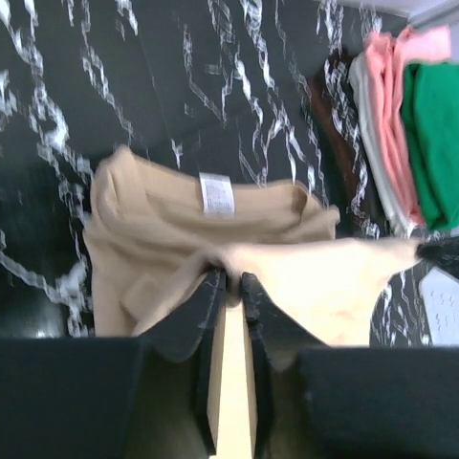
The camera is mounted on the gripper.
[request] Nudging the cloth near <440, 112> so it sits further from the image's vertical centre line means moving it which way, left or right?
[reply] right
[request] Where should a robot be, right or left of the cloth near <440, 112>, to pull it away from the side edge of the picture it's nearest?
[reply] left
